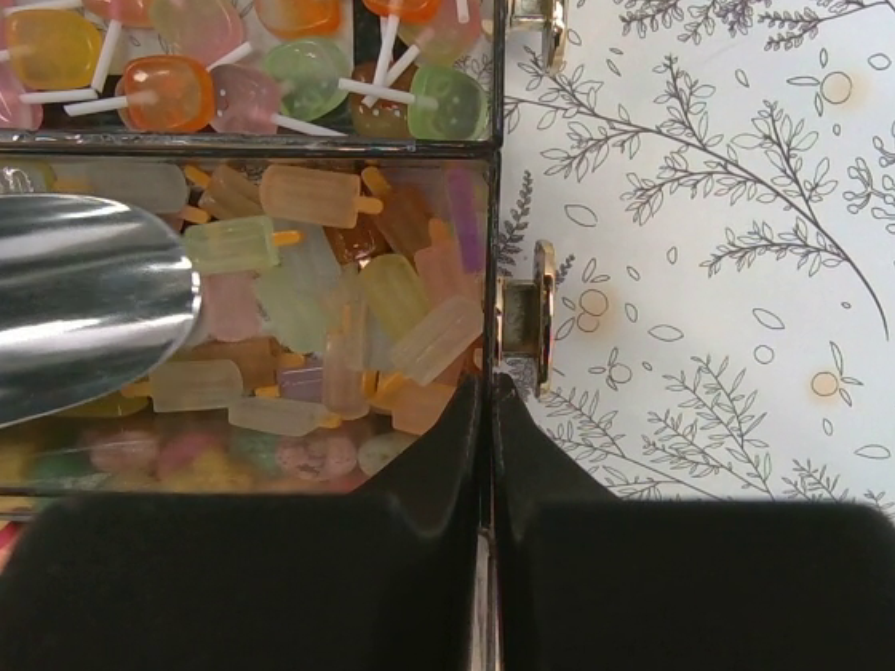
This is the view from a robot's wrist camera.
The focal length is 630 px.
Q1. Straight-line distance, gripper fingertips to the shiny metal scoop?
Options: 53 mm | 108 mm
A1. 108 mm

